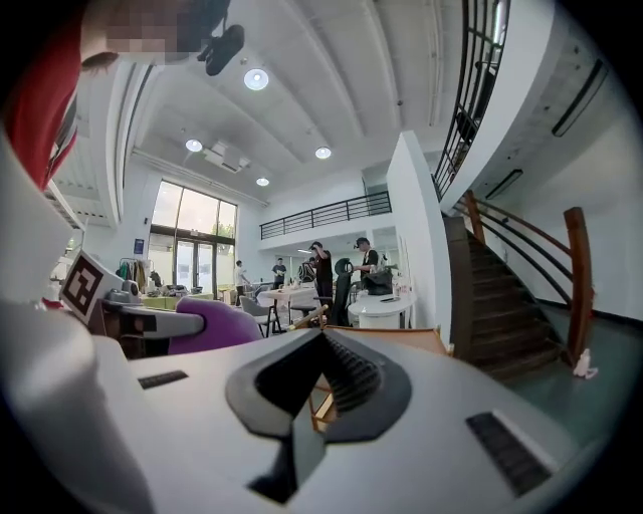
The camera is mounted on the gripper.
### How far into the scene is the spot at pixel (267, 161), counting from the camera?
5.08 m.

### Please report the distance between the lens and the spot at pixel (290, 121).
It's 3.71 m away.

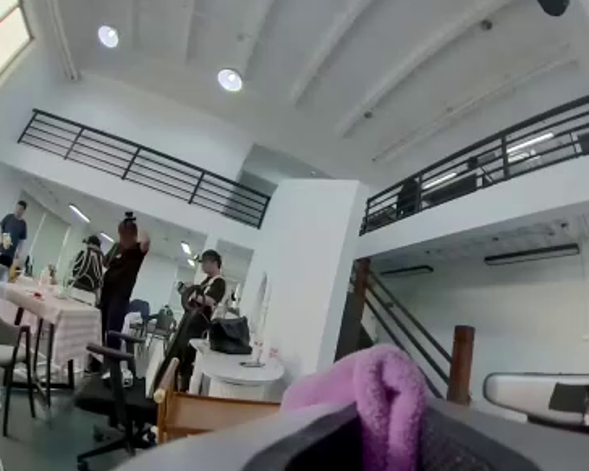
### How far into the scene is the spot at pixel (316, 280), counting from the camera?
1.55 m.

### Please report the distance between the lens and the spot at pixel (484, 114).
It's 3.66 m away.

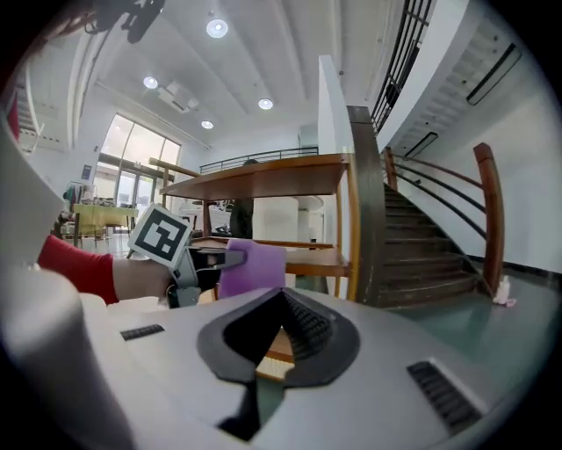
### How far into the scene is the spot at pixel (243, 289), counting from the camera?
0.23 m.

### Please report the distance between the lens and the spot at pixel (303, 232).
It's 1.36 m away.

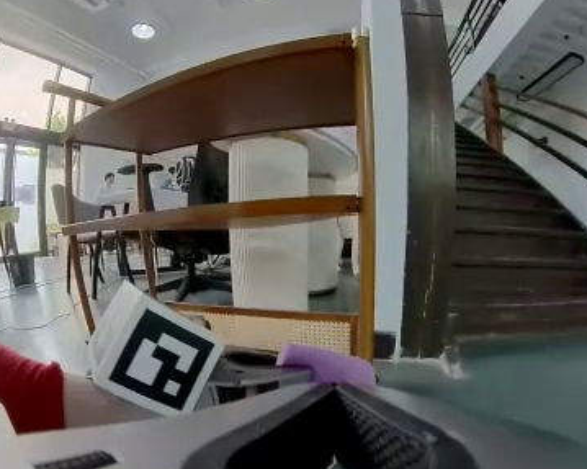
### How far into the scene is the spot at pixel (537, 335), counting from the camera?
0.60 m.

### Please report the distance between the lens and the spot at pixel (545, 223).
It's 1.04 m away.

